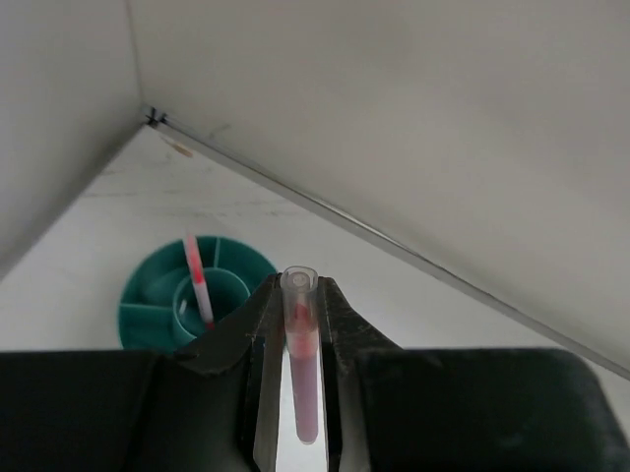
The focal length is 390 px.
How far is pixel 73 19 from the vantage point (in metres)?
0.34

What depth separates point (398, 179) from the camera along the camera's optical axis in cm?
47.8

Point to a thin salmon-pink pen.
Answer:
(304, 388)

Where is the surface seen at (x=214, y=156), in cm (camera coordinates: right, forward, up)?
(-14.4, 53.4, 11.8)

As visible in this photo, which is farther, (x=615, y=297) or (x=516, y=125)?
(x=615, y=297)

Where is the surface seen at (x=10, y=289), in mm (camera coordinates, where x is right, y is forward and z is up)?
(-298, 370, -47)

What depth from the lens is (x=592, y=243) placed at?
0.45 m

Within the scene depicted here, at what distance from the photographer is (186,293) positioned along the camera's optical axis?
0.33m

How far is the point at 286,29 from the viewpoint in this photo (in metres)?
0.37

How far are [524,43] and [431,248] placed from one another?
1.009 feet

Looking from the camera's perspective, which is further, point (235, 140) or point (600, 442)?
point (235, 140)

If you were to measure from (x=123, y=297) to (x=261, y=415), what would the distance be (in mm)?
279

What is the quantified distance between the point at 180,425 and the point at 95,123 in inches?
19.72

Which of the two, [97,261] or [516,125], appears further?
[97,261]

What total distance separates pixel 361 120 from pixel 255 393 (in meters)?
0.40

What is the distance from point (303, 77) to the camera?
1.341 feet

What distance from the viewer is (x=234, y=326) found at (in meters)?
0.09

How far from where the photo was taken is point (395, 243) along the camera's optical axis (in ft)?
1.85
